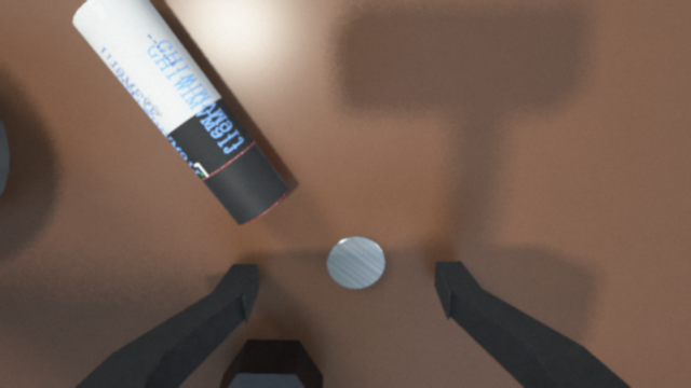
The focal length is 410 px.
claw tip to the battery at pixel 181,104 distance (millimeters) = 74
